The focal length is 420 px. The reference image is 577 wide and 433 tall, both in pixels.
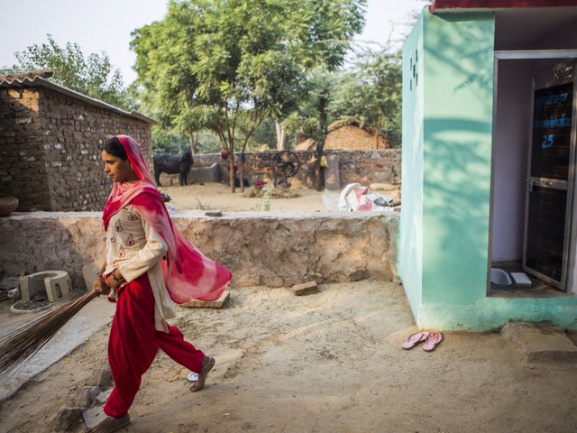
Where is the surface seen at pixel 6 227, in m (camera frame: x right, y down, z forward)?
(-2.90, 0.12, 4.46)

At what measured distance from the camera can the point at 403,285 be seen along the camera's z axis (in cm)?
388

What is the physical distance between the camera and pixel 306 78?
1348 centimetres

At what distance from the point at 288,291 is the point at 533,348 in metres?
2.12

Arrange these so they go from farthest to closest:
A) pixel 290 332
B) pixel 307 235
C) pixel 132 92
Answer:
pixel 132 92
pixel 307 235
pixel 290 332

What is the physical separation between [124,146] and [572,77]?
9.84 ft

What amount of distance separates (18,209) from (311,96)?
433 inches

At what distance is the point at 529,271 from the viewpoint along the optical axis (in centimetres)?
360

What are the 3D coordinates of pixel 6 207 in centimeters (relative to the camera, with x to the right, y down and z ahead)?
(-291, -9, 448)

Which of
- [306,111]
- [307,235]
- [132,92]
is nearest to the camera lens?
[307,235]

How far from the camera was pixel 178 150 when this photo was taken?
2760cm

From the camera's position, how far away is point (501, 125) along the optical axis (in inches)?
155

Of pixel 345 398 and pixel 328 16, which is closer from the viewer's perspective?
pixel 345 398

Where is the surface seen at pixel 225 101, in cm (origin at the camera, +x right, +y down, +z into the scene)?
(-195, -359, 1329)

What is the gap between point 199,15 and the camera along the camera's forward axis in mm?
13008

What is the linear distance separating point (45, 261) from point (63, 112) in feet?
9.72

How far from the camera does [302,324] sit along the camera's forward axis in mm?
3441

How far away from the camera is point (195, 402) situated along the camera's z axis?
2389mm

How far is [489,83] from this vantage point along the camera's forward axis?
2790mm

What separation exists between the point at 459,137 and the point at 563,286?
53.5 inches

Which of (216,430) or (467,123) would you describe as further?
(467,123)

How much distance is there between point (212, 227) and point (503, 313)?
2.63m

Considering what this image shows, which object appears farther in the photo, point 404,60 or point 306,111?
point 306,111
